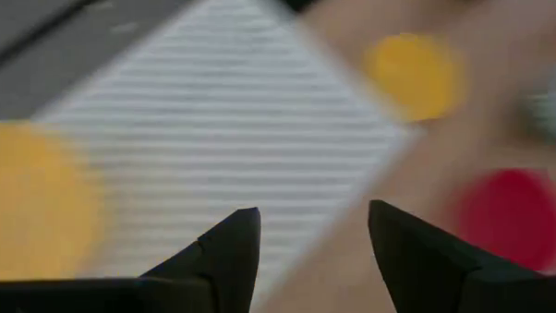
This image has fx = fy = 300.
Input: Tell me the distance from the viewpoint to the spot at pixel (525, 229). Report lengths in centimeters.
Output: 37.6 cm
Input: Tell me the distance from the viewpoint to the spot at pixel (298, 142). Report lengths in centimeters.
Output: 36.9 cm
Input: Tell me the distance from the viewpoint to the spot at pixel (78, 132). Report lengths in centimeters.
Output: 33.1 cm
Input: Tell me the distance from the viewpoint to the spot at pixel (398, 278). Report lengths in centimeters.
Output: 8.6 cm
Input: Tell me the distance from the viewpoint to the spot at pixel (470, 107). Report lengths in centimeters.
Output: 42.8 cm
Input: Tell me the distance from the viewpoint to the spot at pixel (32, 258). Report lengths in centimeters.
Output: 28.9 cm
